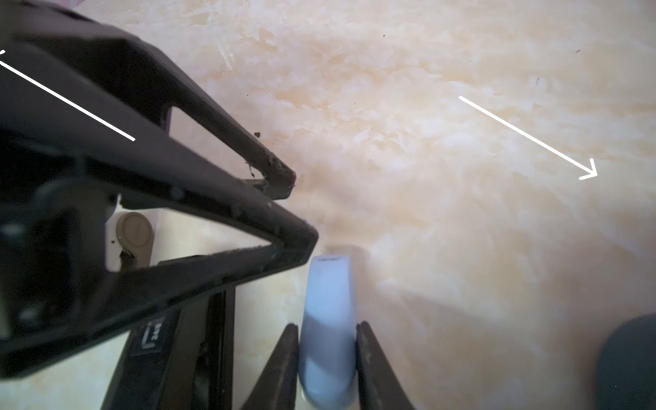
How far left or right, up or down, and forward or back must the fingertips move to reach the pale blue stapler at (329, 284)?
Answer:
0.3 centimetres to the right / 0.8 centimetres up / 1.9 centimetres forward.
